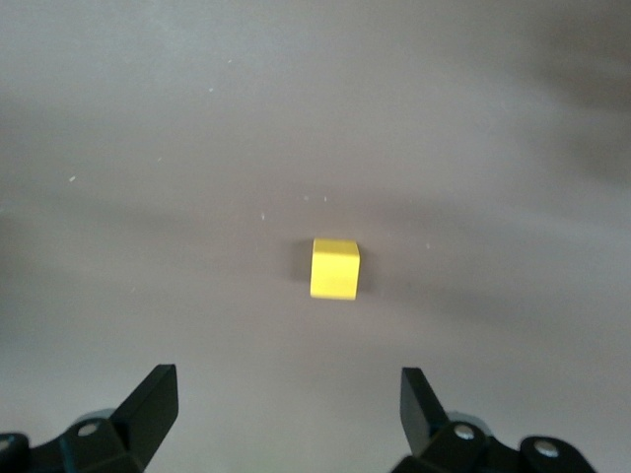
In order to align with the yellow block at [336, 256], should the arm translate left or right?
right
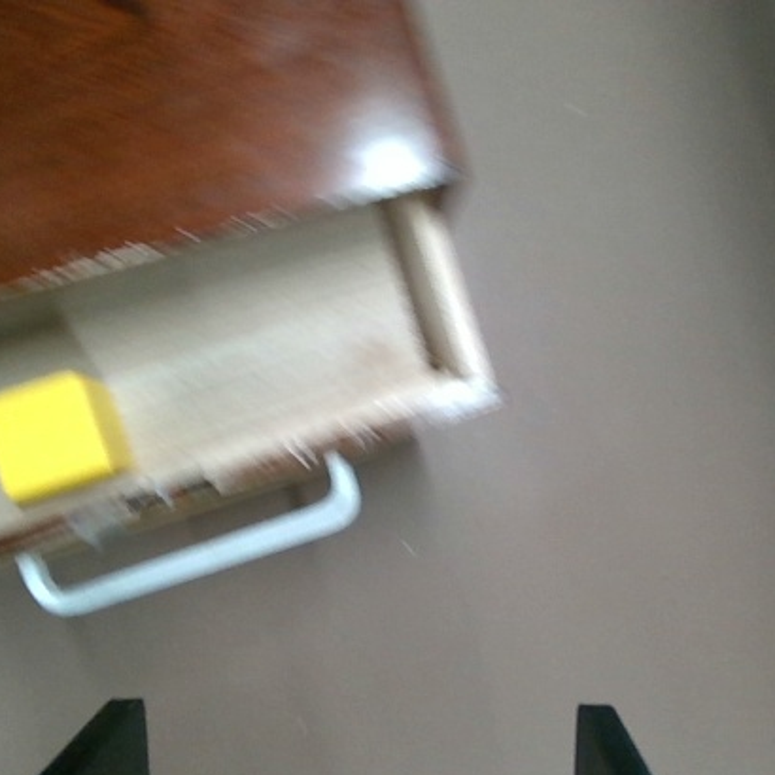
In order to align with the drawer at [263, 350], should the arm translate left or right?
left
